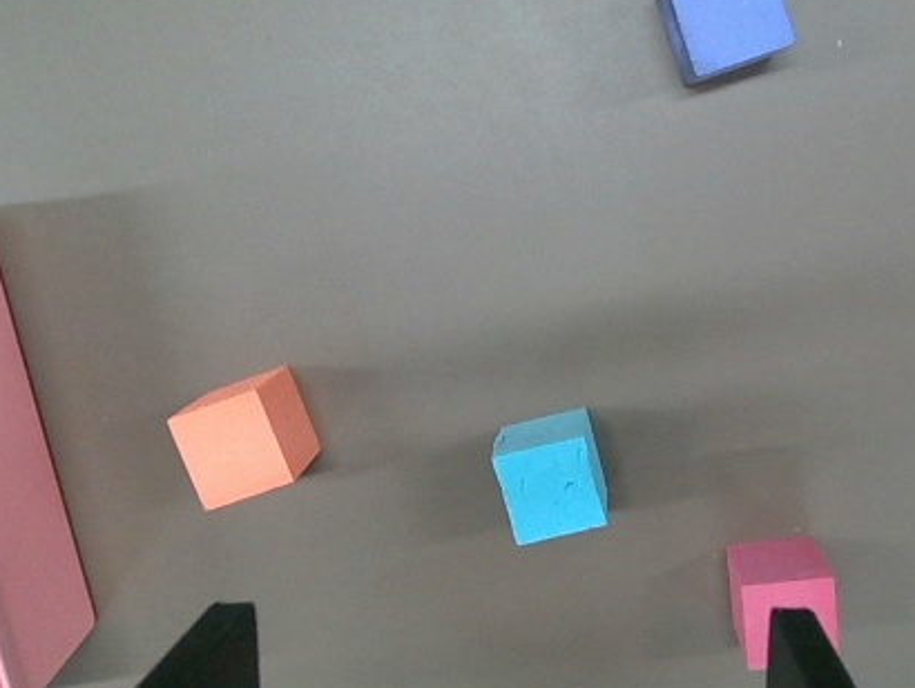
Determine whether the orange cube at column 244, row 441 is wider than 14 centimeters.
No

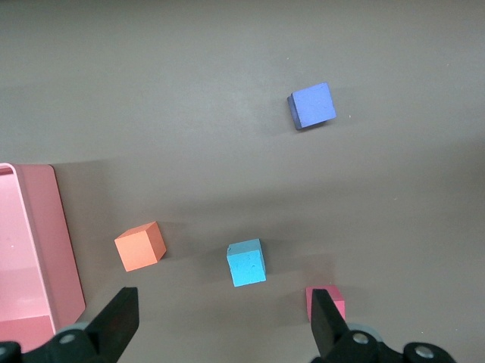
Determine whether the sky-blue block at column 245, row 255 is wider than 3.9 centimeters.
Yes

